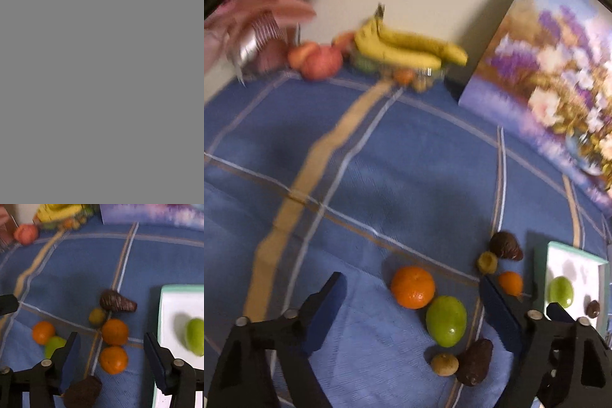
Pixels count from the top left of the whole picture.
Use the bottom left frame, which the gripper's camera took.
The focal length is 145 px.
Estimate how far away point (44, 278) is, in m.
0.285
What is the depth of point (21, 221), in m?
0.501
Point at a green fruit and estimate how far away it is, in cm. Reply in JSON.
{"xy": [199, 337], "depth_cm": 13.5}
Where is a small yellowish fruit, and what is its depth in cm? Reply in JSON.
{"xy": [97, 316], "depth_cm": 19.7}
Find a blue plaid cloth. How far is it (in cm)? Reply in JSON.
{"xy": [158, 258], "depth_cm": 24.8}
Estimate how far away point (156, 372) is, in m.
0.075
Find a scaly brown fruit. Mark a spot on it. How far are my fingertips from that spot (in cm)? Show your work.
Where the fingertips would meet: at (111, 337), depth ≈ 12.9 cm
Scaly brown fruit: at (116, 301), depth ≈ 19.5 cm
Ahead = object depth − fingertip depth = 19.5 − 12.9 = 6.6 cm
Right of the fingertips ≈ 0.7 cm
Down from the fingertips ≈ -3.2 cm
Distance = √(ahead² + right² + down²) = √(6.6² + 0.7² + (-3.2)²) = 7.4 cm
